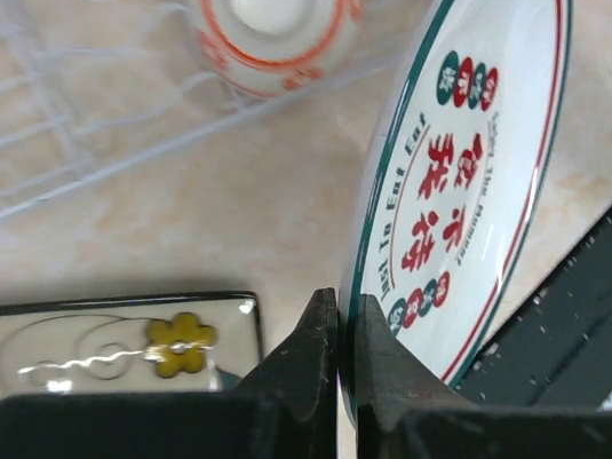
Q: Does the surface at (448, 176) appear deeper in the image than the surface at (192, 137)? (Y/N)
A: N
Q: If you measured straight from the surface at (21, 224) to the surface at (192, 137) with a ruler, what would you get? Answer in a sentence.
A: Measured in 3D, the distance from the surface at (21, 224) to the surface at (192, 137) is 4.9 inches.
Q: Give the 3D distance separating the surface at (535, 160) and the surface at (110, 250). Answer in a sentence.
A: The surface at (110, 250) lies at a distance from the surface at (535, 160) of about 10.8 inches.
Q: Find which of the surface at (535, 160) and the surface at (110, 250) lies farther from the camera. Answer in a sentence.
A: From the camera's viewpoint, the farther of the surface at (535, 160) and the surface at (110, 250) is the surface at (110, 250).
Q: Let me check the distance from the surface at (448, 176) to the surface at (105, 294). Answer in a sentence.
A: The estimated distance from the surface at (105, 294) to the surface at (448, 176) is 10.3 inches.
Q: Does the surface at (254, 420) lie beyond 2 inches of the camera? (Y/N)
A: N
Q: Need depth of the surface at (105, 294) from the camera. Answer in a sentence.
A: The distance from the camera to the surface at (105, 294) comes out to 13.7 inches.
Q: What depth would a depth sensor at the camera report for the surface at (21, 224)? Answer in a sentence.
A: Judging by eye, the surface at (21, 224) is 13.4 inches from the camera.
